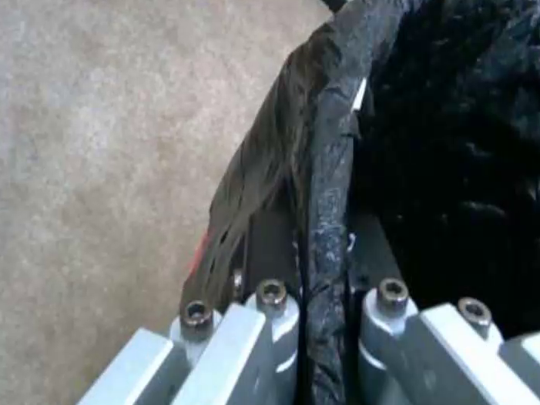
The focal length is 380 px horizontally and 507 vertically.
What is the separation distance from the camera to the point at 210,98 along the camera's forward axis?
65.0 cm

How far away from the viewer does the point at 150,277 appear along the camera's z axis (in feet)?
1.513

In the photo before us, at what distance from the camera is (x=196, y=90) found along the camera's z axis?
0.637 meters

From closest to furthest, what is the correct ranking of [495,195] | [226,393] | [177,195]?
[226,393], [495,195], [177,195]

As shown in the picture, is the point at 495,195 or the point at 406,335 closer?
the point at 406,335

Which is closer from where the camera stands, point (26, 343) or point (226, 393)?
point (226, 393)

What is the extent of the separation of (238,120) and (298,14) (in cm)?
41.4

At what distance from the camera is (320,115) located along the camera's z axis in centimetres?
9.6

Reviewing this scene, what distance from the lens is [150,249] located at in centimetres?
47.5

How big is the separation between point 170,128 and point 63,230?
0.200m

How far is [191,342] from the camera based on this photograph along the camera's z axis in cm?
8.0

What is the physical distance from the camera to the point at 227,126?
0.649 m

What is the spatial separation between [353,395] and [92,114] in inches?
19.81

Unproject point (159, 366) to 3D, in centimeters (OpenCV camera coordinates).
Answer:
(-2.0, 2.3, 6.9)

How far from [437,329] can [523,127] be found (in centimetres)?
15.7

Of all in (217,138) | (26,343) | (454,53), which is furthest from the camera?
(217,138)

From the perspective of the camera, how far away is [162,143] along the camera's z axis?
0.550 meters

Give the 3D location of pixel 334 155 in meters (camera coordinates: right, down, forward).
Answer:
(0.016, -0.009, 0.093)

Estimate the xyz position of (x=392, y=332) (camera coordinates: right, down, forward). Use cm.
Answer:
(2.5, 2.0, 7.6)

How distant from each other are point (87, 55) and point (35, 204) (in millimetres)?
196

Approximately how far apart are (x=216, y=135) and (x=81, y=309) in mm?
301

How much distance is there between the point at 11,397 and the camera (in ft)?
1.111

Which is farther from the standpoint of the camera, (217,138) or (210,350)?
(217,138)
